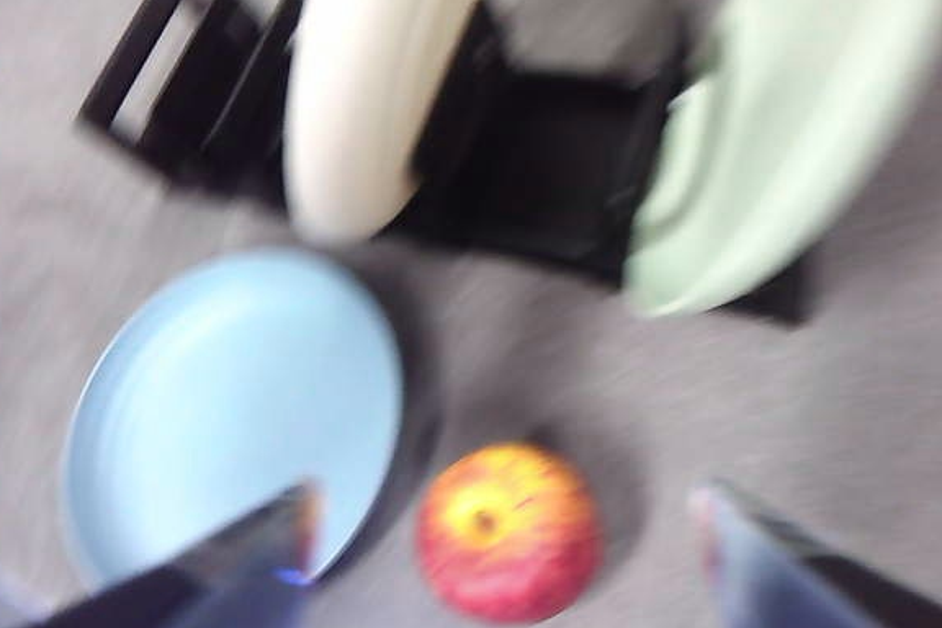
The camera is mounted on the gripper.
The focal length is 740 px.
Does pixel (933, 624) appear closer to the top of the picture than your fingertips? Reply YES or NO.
NO.
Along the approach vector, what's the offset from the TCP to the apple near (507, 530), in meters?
The along-axis distance from the fingertips to the apple near (507, 530) works out to 0.119 m.
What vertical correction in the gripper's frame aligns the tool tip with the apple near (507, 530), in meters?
For the arm to point straight at the apple near (507, 530), its up/down shift in gripper coordinates is 0.090 m down.
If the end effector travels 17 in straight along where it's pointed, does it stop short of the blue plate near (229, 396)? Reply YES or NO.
NO
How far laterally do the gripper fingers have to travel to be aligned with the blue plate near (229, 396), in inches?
Lining my fingers up with the blue plate near (229, 396) takes a sideways move of 6.1 in left.
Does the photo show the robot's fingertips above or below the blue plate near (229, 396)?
The robot's fingertips appear below the blue plate near (229, 396) in the photo.
